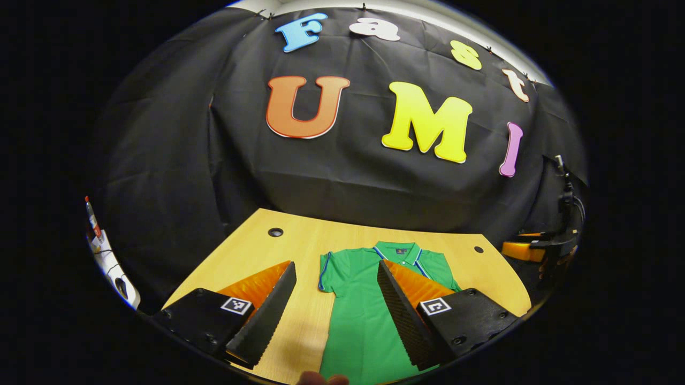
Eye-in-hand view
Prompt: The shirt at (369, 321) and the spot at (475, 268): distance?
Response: Approx. 44 cm.

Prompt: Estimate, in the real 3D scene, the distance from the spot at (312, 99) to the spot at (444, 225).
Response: Approx. 78 cm.

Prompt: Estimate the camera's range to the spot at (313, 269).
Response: Approx. 39 cm.

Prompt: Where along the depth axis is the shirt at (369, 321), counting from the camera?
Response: Approx. 26 cm.

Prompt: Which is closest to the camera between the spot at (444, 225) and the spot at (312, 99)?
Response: The spot at (312, 99).

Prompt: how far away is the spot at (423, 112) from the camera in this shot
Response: Approx. 48 cm.

